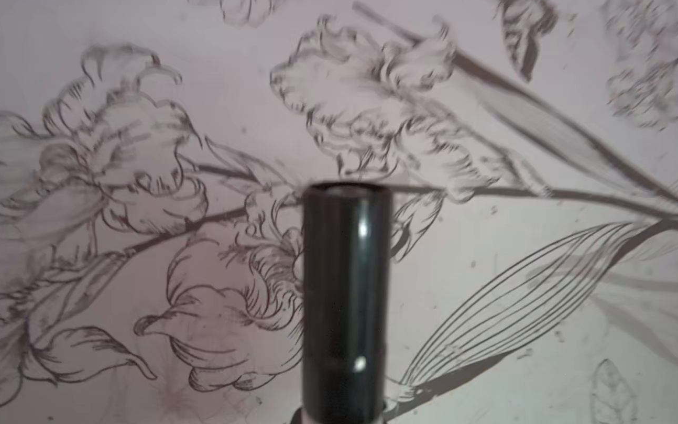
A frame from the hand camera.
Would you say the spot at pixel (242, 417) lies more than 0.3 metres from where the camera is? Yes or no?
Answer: no
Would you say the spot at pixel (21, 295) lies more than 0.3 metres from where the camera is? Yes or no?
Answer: no
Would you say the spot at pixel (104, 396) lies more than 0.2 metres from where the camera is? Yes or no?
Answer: no
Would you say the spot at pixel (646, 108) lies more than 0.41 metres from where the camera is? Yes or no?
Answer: no
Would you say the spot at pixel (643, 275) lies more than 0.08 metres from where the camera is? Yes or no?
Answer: yes
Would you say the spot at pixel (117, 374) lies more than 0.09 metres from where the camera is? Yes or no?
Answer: yes
